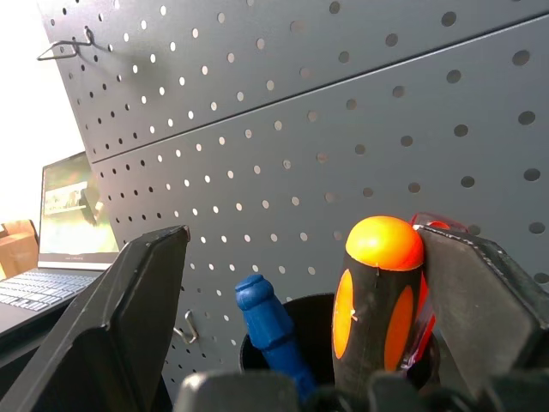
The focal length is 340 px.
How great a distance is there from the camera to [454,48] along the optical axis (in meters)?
0.178

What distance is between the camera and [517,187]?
0.609ft

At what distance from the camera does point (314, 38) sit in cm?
21.4

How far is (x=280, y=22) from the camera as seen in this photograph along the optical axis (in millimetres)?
221

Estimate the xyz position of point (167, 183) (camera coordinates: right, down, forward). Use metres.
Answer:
(-0.105, -0.025, 0.329)

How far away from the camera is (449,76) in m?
0.183

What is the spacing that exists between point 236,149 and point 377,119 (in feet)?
0.370

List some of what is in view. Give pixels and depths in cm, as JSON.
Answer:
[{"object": "screwdriver", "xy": [377, 296], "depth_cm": 9.8}, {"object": "blue handle", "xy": [268, 326], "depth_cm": 16.4}]

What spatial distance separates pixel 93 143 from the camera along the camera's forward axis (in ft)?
1.254

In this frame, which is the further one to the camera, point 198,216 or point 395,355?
point 198,216

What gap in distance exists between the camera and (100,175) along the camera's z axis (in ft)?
1.269

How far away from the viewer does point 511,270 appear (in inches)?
2.76

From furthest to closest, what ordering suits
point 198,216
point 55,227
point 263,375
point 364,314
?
1. point 55,227
2. point 198,216
3. point 364,314
4. point 263,375

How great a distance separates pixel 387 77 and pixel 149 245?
0.175 m

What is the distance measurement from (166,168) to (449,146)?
238mm

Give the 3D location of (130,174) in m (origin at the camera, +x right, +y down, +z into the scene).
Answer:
(-0.152, -0.036, 0.354)

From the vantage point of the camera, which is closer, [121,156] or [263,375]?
[263,375]

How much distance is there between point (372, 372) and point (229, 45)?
0.750 ft
